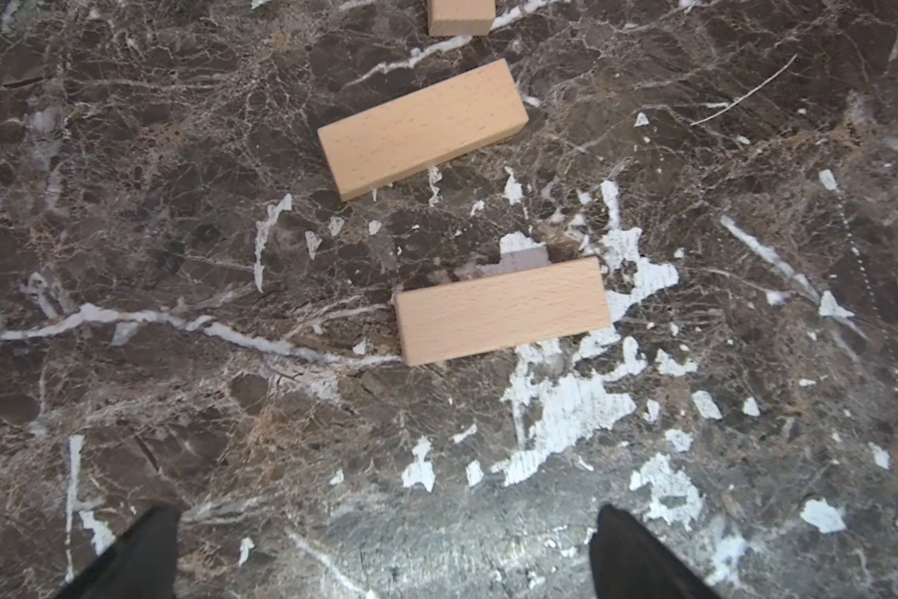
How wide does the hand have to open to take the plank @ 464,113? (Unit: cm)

3.2

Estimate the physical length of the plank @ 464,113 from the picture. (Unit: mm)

89

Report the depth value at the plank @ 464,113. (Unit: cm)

20.9

